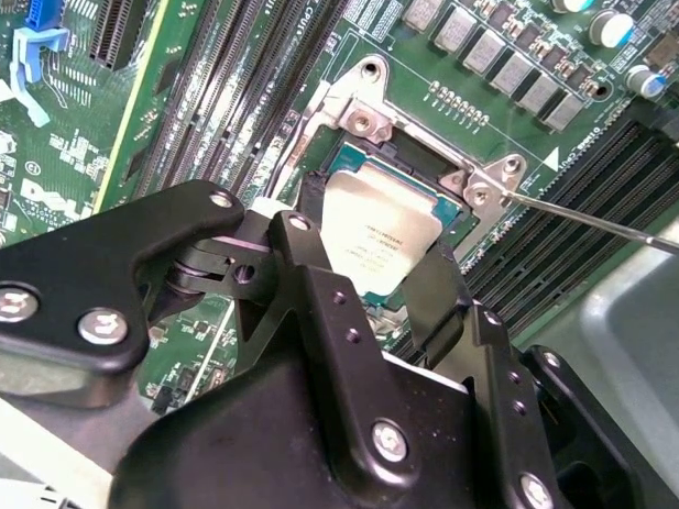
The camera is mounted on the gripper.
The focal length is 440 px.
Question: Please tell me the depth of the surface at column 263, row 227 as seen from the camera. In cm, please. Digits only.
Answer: 11.4

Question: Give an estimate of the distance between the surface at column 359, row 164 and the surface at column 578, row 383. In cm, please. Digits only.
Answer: 8.8

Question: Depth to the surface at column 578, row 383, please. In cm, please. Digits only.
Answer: 11.1

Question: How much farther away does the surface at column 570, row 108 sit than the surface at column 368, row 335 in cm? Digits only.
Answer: 4.8

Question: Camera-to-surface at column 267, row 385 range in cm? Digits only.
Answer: 6.8

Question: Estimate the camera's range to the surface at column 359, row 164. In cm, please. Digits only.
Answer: 14.1

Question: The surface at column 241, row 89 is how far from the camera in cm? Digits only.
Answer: 13.1

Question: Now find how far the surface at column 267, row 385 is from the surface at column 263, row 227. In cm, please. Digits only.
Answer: 5.5

